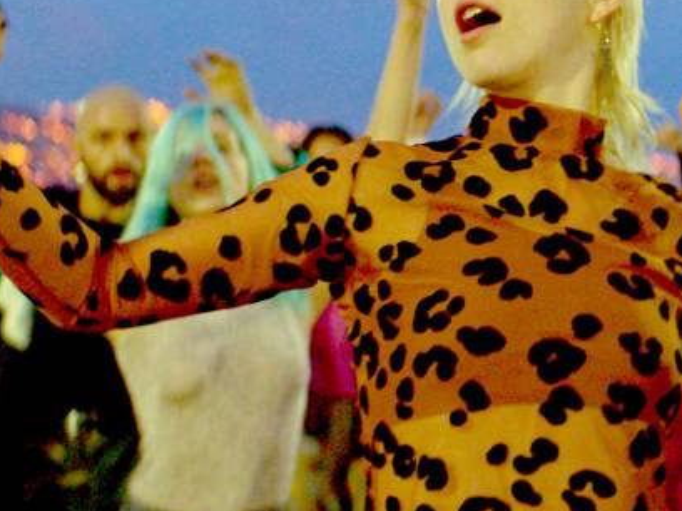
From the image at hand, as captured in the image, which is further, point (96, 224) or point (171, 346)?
point (96, 224)

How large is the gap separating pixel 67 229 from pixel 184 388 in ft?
6.27

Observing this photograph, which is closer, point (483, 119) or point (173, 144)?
point (483, 119)

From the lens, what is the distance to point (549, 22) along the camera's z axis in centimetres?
215

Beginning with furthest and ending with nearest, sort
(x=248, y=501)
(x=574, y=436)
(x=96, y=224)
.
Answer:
(x=96, y=224)
(x=248, y=501)
(x=574, y=436)

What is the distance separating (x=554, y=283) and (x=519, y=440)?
0.18 m

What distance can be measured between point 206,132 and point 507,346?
2371mm

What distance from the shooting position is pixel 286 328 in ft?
13.4

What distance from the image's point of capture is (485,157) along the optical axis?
2.10m

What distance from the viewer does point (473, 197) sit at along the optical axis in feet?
6.74

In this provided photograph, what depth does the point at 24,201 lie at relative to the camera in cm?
195

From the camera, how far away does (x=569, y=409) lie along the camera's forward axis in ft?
6.36

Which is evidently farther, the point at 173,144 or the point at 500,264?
the point at 173,144

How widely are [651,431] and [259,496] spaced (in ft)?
6.58

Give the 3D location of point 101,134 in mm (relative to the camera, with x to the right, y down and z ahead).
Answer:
(-617, -316, 4924)

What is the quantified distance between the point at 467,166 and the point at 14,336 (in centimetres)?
270

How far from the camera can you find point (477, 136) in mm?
2168

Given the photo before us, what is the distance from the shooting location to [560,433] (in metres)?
1.93

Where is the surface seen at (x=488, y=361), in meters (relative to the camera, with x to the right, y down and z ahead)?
(0.16, 0.11, 1.96)

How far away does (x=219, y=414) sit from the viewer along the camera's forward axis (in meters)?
3.89

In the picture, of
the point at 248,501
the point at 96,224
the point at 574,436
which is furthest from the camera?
the point at 96,224

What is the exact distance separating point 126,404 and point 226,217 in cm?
254

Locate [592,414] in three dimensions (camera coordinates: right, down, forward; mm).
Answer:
(263, 168, 1942)
